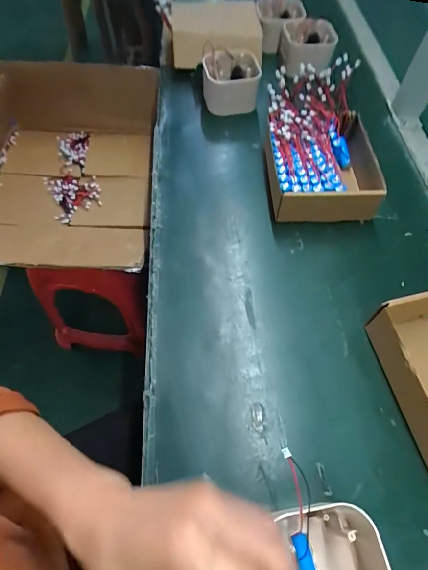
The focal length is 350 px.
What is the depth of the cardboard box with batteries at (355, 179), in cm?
50.0
